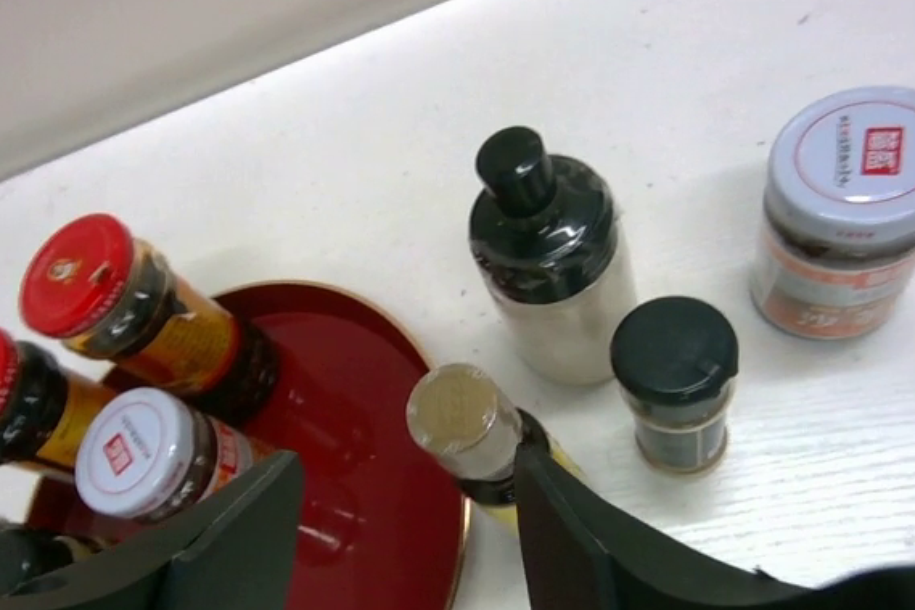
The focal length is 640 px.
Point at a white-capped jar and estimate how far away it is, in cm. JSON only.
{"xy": [851, 197], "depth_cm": 21.9}
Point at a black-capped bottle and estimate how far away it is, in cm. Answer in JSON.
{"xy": [547, 242], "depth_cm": 23.8}
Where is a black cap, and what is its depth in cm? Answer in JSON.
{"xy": [676, 343], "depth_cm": 21.3}
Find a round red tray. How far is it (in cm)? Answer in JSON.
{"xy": [383, 523], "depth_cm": 33.7}
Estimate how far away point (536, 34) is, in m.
0.441
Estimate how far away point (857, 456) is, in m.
0.271
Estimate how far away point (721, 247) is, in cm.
33.0
